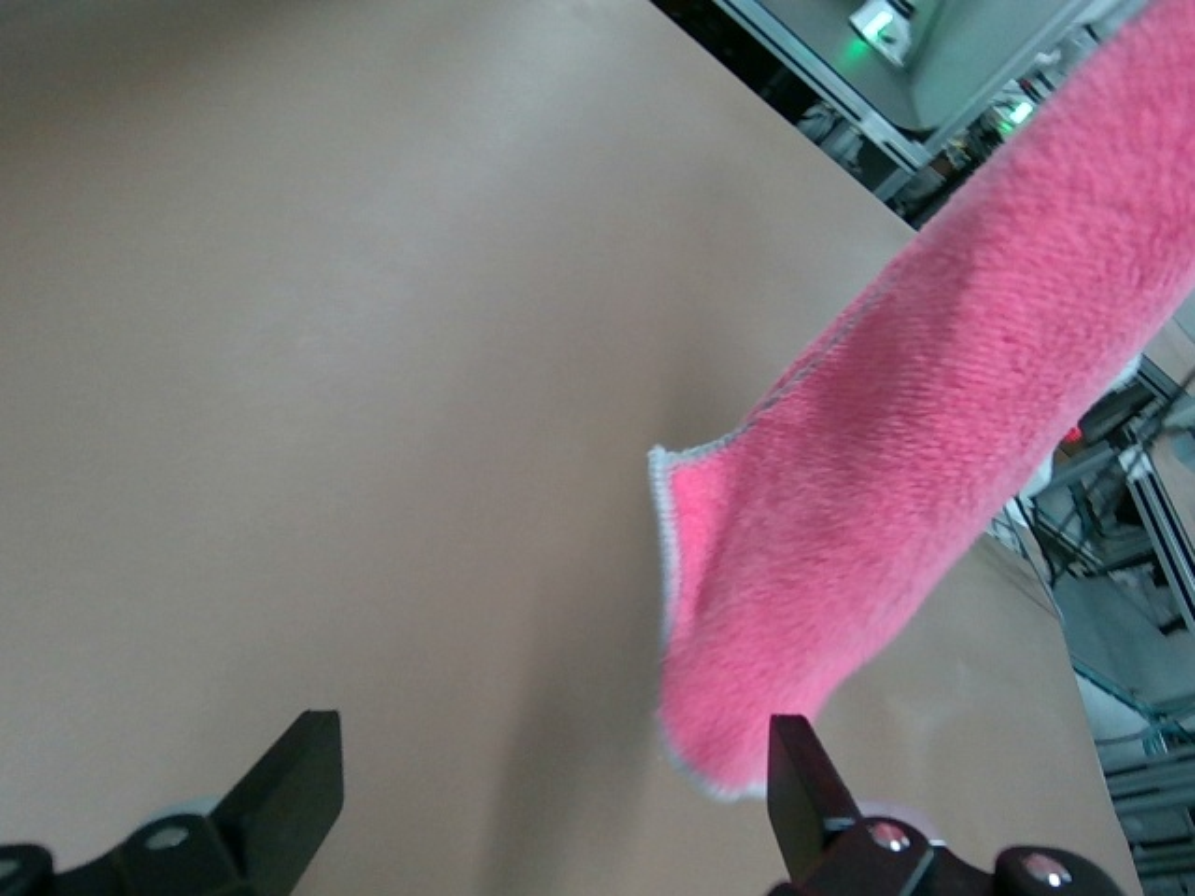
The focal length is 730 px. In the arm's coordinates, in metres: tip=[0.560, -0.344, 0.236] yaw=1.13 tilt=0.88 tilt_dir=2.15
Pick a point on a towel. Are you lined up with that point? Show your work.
Towel: pixel (811, 527)
Spot straight below the gripper: (304, 857)
Offset right in the picture ≈ 0.114 m
Offset up in the picture ≈ 0.094 m
Picture right, in the arm's axes = (cos(yaw), sin(yaw)) = (cos(1.13), sin(1.13)) = (0.427, 0.904)
Picture up, in the arm's axes = (-sin(yaw), cos(yaw)) = (-0.904, 0.427)
Move = offset right * picture right + offset up * picture up = 0.114 * (0.427, 0.904) + 0.094 * (-0.904, 0.427) = (-0.036, 0.143) m
Target = tip + move = (0.560, -0.344) + (-0.036, 0.143) = (0.524, -0.201) m
Distance to move = sqrt((-0.036)^2 + 0.143^2) = 0.147 m
Lined up (within 0.02 m)? 0.147 >= 0.02, so no
